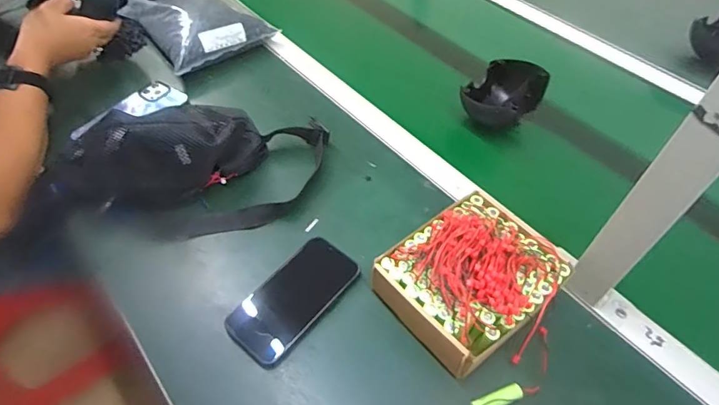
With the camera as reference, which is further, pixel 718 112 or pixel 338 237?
pixel 338 237

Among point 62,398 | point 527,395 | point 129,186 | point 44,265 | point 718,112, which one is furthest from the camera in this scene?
point 62,398

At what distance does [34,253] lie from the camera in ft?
2.67

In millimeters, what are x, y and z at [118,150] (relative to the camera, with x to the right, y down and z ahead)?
(-290, -63, 551)

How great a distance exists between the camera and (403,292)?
0.47m

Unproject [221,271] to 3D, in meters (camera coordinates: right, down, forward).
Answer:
(-0.156, 0.078, 0.525)

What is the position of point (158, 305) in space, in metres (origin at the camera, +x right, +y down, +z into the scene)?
(-0.221, 0.112, 0.506)

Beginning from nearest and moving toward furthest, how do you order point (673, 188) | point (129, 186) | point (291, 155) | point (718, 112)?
point (718, 112)
point (673, 188)
point (129, 186)
point (291, 155)

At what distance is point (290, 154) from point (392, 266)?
24.4 centimetres

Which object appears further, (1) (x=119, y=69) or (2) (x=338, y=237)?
(1) (x=119, y=69)

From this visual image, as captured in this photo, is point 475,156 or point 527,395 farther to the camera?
point 475,156

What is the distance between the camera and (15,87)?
23.74 inches

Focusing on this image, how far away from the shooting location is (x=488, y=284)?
0.45 metres

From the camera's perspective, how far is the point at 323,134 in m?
0.64

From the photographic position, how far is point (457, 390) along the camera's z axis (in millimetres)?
446

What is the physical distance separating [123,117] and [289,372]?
35.6cm

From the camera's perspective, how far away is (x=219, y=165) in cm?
59.0

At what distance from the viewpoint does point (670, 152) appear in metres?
0.37

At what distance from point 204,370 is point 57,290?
66.1 cm

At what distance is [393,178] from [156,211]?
0.30 m

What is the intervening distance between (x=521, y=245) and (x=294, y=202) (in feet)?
0.89

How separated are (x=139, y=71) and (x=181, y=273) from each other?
39.6 centimetres

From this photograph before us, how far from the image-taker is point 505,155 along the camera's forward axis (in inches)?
28.94
